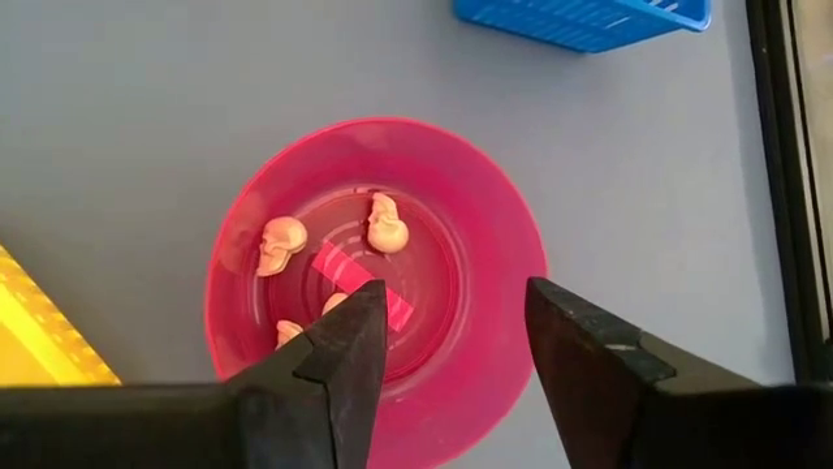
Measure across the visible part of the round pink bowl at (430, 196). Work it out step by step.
Physical span ≈ 11.5 cm
Edge pixels: (238, 197), (530, 372)
Span in pixels = √((530 − 238)² + (372 − 197)²) = 340 px
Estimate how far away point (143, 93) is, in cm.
15.6
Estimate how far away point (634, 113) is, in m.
0.244
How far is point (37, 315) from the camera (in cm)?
11.4
